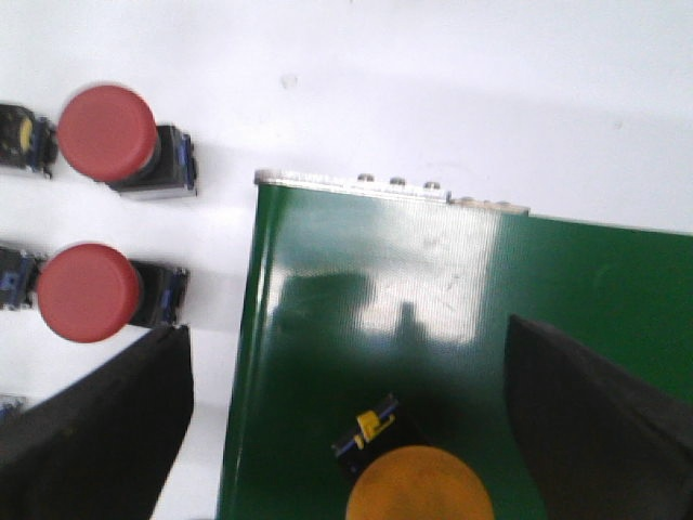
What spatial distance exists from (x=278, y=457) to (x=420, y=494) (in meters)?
0.091

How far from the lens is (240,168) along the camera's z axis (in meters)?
0.288

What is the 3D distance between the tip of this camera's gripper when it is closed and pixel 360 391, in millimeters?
99

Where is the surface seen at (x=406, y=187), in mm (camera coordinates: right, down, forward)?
(24, -20, 217)

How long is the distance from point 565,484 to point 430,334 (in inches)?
4.79

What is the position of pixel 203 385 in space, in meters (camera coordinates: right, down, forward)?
(-0.075, 0.076, 0.277)

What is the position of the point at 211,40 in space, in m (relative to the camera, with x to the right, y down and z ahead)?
(-0.074, -0.108, 0.294)

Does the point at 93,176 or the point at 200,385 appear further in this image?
the point at 200,385

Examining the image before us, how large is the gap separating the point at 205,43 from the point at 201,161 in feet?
0.215

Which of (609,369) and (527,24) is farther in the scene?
(527,24)

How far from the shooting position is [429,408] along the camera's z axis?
0.692 feet

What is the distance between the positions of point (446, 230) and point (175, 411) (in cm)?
13.9

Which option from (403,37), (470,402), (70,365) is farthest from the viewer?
(403,37)

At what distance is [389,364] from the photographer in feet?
0.696

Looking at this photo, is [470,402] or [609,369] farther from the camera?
[470,402]

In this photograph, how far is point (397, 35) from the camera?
11.70 inches

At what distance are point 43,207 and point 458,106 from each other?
0.745ft

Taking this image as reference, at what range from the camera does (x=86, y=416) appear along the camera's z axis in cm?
7.4

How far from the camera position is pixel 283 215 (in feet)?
0.708

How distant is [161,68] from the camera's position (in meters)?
0.292

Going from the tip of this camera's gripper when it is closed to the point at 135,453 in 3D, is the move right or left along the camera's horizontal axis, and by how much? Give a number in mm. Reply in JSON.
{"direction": "left", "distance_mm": 34}

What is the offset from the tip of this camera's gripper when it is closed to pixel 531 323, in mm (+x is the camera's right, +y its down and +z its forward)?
(39, -15, -3)

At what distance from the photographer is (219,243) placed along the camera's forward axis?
0.930 feet

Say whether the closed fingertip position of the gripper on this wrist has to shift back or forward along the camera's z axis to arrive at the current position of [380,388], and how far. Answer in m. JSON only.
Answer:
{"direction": "forward", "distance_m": 0.095}

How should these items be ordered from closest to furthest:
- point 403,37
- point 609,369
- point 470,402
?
point 609,369, point 470,402, point 403,37

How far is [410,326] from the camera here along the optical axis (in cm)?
21.4

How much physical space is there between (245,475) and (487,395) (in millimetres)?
99
